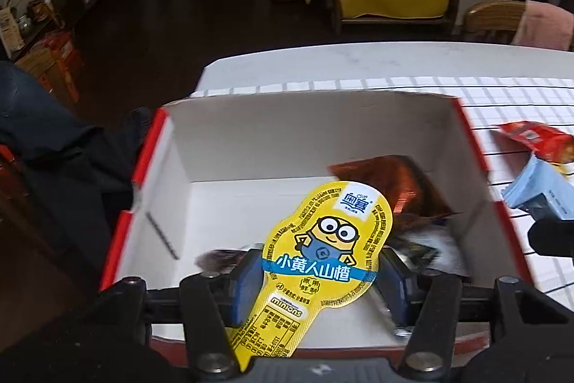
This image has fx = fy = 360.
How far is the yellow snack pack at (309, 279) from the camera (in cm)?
16.2
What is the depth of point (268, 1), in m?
2.449
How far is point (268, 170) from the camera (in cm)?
37.7
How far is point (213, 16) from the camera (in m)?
2.313
